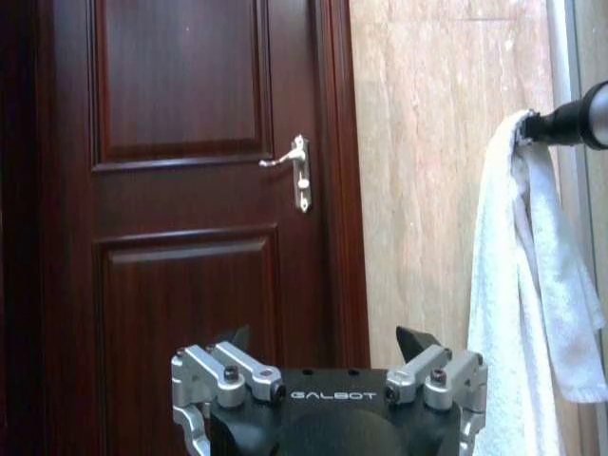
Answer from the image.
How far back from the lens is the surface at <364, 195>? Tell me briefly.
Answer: Around 70.8 cm.
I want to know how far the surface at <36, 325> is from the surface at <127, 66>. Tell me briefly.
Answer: roughly 50.6 cm
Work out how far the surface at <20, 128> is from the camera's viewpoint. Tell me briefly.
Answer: Its depth is about 69.5 cm.
